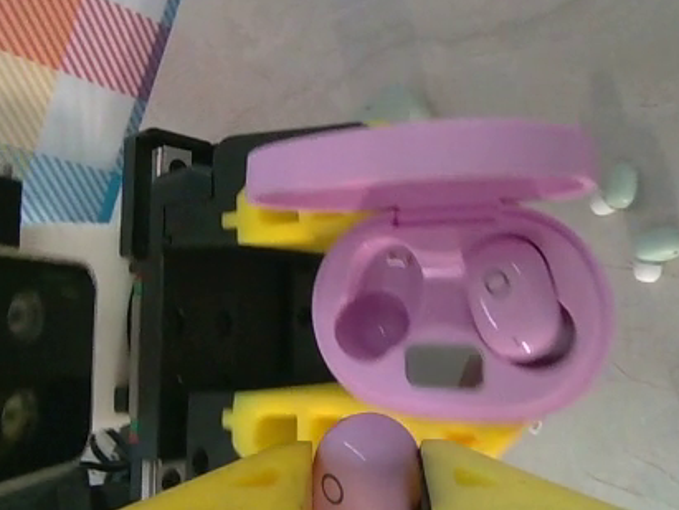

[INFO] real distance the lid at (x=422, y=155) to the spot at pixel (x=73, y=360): 8.3 centimeters
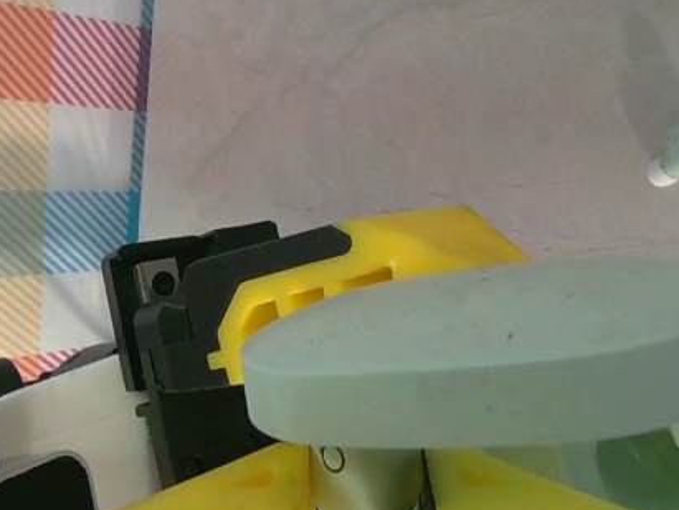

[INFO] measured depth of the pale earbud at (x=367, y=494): 8.6 centimeters
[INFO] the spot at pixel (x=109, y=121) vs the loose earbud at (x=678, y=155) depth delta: 41.9 centimeters
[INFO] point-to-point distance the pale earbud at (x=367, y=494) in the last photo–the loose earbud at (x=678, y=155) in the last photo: 22.7 centimeters
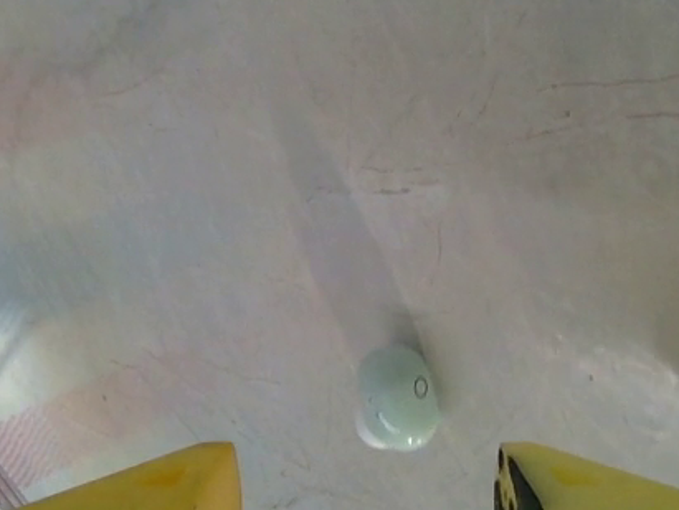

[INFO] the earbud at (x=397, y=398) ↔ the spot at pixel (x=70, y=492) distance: 6.9 centimeters
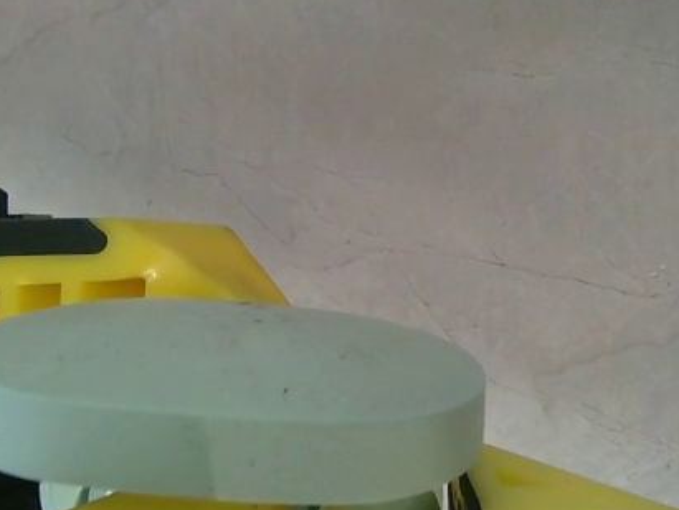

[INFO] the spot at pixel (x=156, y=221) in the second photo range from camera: 63.6 centimeters
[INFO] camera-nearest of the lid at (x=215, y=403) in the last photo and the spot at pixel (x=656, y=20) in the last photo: the lid at (x=215, y=403) in the last photo
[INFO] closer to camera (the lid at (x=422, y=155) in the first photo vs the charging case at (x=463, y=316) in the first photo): the lid
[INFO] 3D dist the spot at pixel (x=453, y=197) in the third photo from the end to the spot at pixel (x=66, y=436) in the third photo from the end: 25.9 centimeters
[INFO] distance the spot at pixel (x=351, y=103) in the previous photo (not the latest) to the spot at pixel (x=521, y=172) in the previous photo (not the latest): 4.0 centimeters
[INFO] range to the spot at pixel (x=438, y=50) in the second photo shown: 36.1 centimeters
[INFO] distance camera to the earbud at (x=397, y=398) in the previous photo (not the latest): 13.1 centimeters
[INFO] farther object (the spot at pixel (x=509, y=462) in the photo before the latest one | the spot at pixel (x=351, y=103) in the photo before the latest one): the spot at pixel (x=351, y=103) in the photo before the latest one
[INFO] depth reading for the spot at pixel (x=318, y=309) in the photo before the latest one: 16.0 centimeters
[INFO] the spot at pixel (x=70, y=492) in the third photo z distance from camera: 7.6 centimeters
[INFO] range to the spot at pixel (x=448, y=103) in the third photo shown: 11.2 centimeters
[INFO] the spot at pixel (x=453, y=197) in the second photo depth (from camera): 35.9 centimeters
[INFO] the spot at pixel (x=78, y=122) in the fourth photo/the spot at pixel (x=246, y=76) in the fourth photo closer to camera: the spot at pixel (x=246, y=76) in the fourth photo
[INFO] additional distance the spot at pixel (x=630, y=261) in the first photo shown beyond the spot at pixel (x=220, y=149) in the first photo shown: 15.2 centimeters
